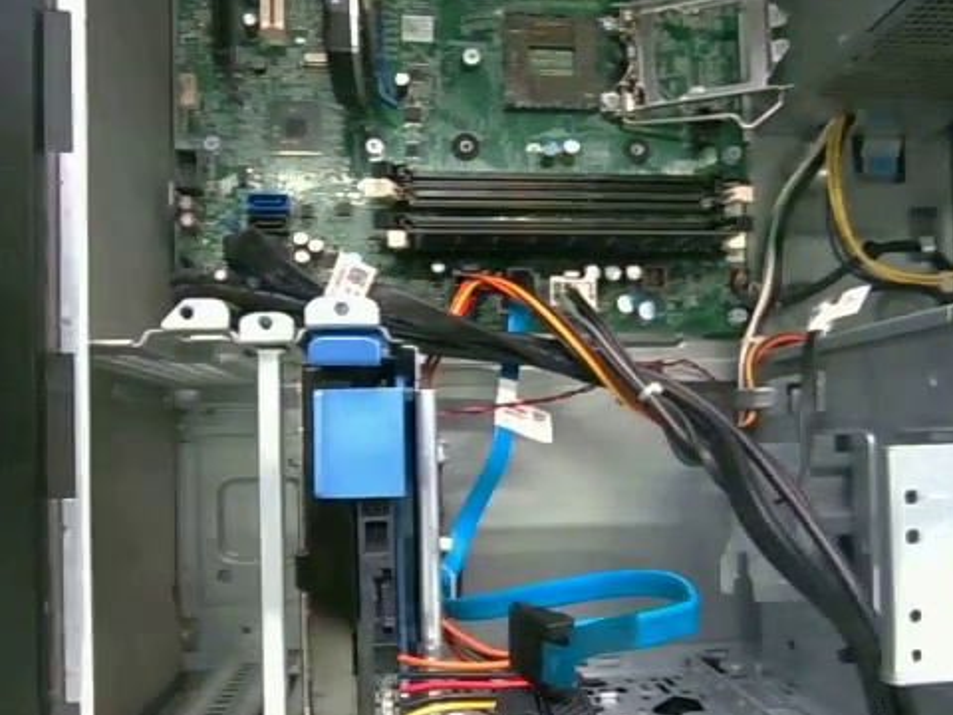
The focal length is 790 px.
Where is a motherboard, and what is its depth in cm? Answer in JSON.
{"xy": [406, 102], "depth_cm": 33.5}
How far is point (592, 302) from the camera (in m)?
0.310
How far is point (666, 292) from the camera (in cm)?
34.5
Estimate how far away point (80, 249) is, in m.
0.174
